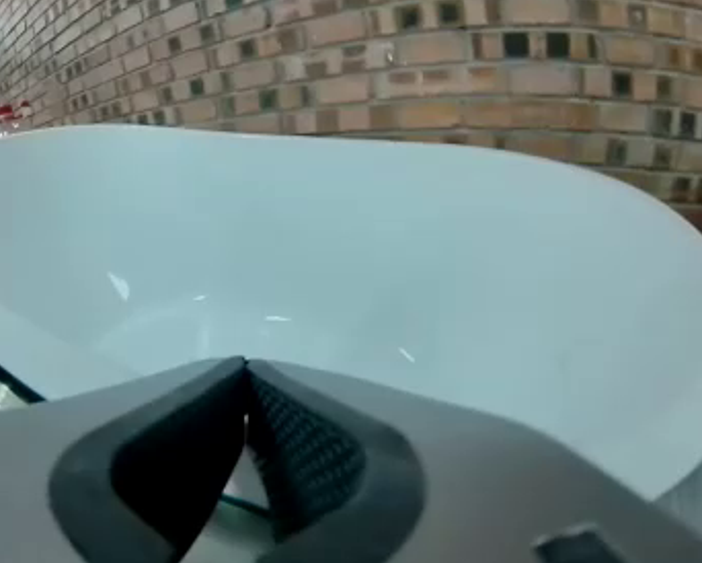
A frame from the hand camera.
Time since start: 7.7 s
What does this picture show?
It shows a gripper held over a white tub that stands in front of a patterned brick wall.
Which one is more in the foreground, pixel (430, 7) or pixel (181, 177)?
Pixel (430, 7) is closer.
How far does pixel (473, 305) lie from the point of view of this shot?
Looks like 579 millimeters.
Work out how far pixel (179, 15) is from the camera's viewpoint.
The depth is 472 millimeters.
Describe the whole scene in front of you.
My gripper, grey with dark textured fingers, is in the foreground over a smooth white tub. Behind the tub is a wall of tan and brown bricks with small dark squares scattered among them. A bit of something red shows at the far left edge.
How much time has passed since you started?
7.7 seconds
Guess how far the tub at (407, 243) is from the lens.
596 millimeters, roughly.
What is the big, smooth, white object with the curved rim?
It looks like a bathtub or a large white basin.
